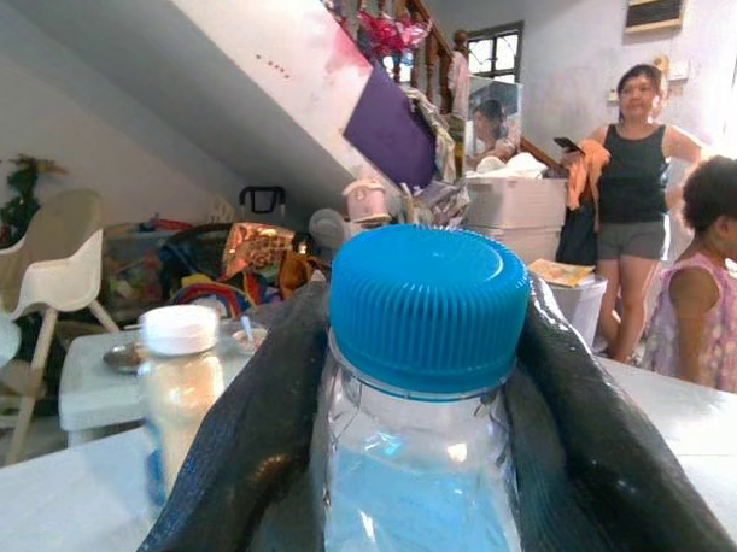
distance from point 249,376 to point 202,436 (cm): 0.9
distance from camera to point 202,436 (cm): 6.2
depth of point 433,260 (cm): 7.0
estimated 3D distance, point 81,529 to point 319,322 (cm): 31.3
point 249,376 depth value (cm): 6.7
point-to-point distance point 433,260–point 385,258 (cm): 0.7
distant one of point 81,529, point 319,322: point 81,529
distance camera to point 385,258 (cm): 7.0
